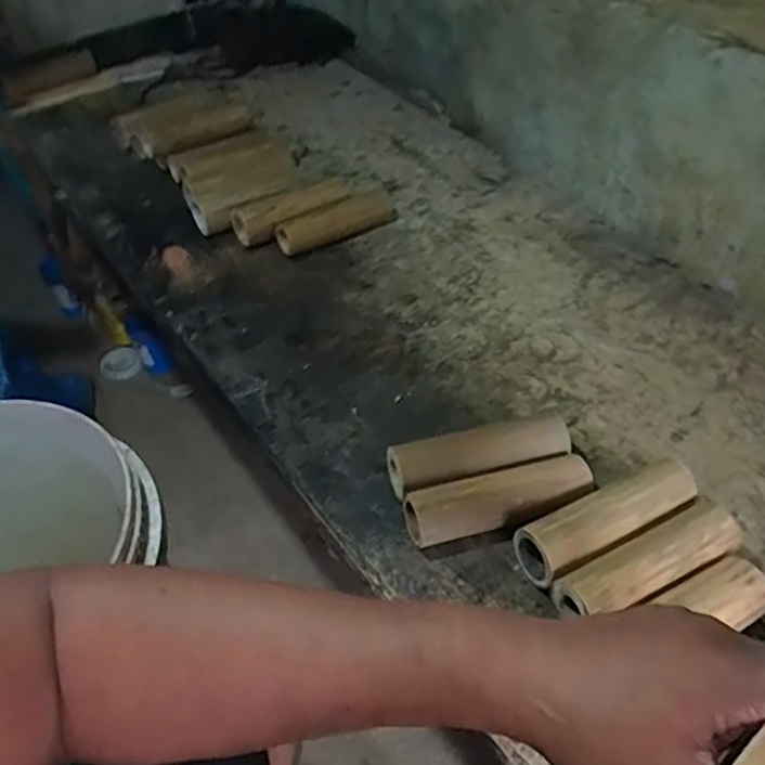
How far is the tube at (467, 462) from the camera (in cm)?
68.6
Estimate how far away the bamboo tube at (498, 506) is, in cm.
65.4
